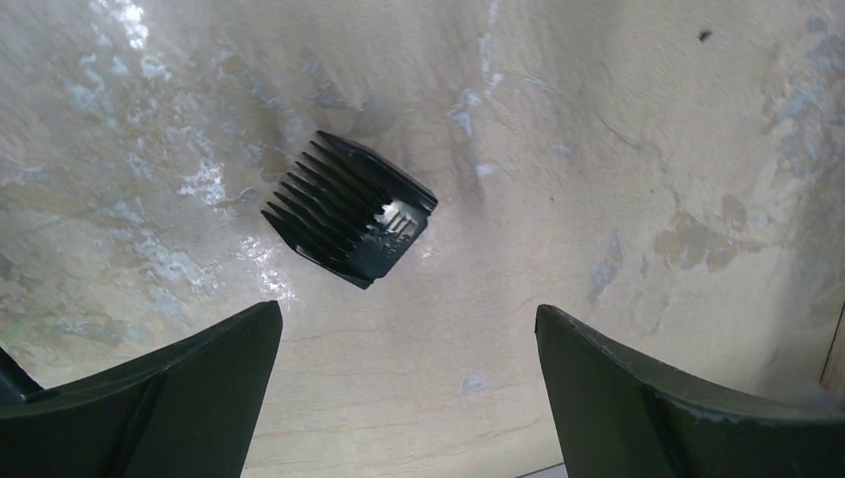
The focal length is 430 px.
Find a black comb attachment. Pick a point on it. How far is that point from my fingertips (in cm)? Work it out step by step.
Where the fingertips would meet: pixel (406, 313), depth ~ 14.8 cm
Black comb attachment: pixel (350, 213), depth ~ 16.2 cm
Forward = object depth - fingertip depth = 16.2 - 14.8 = 1.4 cm
Right of the fingertips ~ -2.2 cm
Down from the fingertips ~ -3.5 cm
Straight-line distance = sqrt(forward**2 + right**2 + down**2) = sqrt(1.4**2 + (-2.2)**2 + (-3.5)**2) = 4.4 cm
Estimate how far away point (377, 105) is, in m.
0.153
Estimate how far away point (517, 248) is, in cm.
19.8
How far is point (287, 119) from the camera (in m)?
0.149
